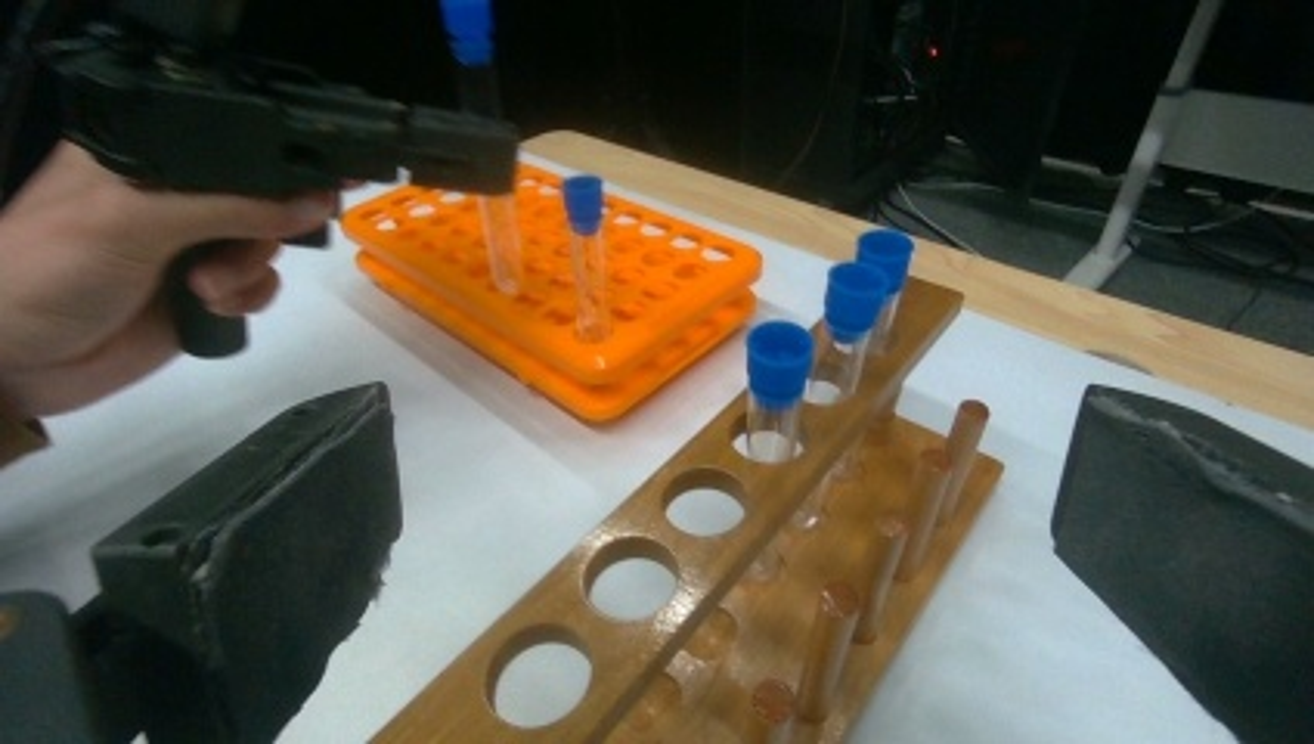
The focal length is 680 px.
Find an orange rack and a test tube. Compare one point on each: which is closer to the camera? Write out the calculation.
Orange rack: at (683, 271), depth ≈ 34.6 cm
Test tube: at (779, 339), depth ≈ 16.8 cm
Compare the depths: 16.8 < 34.6
Closer: test tube
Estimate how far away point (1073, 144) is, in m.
1.919
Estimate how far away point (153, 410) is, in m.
0.353
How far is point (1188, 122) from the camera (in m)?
1.327
